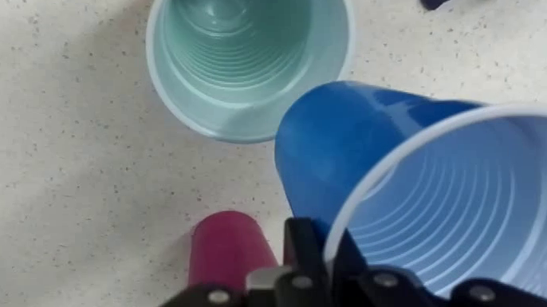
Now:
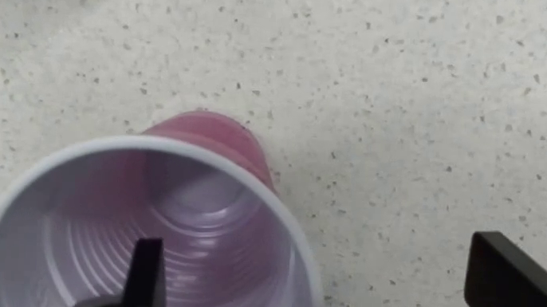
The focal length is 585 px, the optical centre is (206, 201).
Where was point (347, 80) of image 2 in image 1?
hidden
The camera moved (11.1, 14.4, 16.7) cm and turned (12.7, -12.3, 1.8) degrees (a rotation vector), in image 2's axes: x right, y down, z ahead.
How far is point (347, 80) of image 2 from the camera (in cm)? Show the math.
In image 1: hidden, so can't triangulate
Depth ≈ 24.0 cm
